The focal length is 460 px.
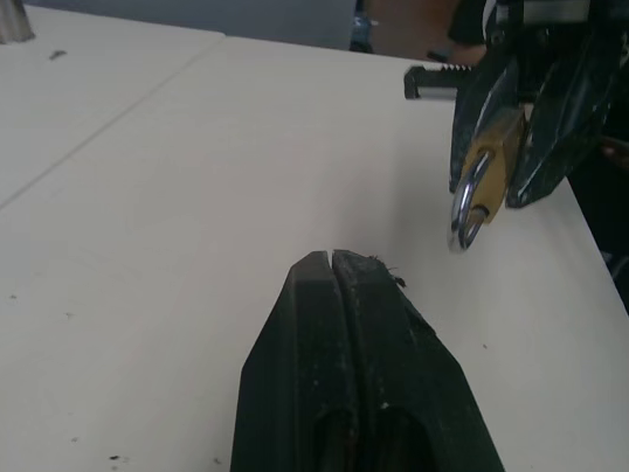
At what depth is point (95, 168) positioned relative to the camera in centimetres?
31.7

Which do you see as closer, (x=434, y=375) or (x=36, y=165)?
(x=434, y=375)

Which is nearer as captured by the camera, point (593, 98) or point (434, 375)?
point (434, 375)

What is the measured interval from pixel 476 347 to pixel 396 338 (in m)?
0.179

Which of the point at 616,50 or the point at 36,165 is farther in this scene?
the point at 36,165

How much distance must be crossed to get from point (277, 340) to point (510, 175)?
3.95 inches

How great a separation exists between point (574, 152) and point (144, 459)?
183mm

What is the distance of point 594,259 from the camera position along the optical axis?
29.6 cm

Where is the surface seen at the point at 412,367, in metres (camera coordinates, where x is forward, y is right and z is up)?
(0.064, 0.013, -0.018)

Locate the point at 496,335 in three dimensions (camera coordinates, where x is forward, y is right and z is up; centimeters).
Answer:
(23.6, 9.1, -5.0)

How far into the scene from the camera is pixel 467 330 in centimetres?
23.6

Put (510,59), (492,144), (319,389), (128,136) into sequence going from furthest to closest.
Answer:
(128,136) > (510,59) > (492,144) > (319,389)

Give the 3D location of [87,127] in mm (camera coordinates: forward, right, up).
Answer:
(361, -183, 87)

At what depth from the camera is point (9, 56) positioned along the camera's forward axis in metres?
0.479

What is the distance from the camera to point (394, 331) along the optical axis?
6.9 centimetres

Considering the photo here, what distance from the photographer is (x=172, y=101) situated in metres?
0.416

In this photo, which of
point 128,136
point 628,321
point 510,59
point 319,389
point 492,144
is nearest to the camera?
point 319,389

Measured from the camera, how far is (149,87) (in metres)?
0.436

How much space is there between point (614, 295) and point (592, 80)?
179mm

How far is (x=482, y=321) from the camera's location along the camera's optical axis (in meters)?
0.242

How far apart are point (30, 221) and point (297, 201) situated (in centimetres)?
16.4

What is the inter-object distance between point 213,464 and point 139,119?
0.979ft

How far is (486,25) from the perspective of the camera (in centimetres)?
18.5
